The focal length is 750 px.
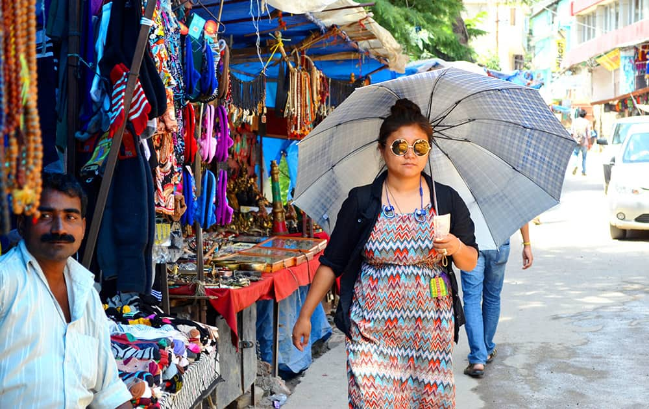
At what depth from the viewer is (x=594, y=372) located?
6105 millimetres

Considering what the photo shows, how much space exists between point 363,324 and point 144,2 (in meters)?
2.02

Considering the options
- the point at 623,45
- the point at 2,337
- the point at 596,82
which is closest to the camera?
the point at 2,337

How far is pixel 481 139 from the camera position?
379 cm

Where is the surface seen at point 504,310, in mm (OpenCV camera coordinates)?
(2030, 1196, 8422)

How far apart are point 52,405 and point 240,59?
492 cm

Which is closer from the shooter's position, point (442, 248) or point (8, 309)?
point (8, 309)

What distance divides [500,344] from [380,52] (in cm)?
308

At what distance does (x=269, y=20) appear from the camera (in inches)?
219

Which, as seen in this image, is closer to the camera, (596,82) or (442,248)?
(442,248)

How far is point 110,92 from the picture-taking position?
3.57m

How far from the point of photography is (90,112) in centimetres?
361

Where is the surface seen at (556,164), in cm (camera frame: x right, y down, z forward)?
(116, -20, 373)

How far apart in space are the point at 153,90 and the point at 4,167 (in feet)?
7.85

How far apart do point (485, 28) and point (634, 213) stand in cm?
4752

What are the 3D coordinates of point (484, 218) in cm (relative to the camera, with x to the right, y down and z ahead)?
(82, 7, 382)

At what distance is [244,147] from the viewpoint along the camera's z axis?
8188 mm

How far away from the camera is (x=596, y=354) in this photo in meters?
6.58

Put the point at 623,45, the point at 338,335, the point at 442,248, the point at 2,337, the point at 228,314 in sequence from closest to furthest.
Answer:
1. the point at 2,337
2. the point at 442,248
3. the point at 228,314
4. the point at 338,335
5. the point at 623,45

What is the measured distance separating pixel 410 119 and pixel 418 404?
1283 mm

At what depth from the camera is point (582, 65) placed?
4472 centimetres

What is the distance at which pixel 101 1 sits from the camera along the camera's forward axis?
3.74m

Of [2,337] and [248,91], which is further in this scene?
[248,91]
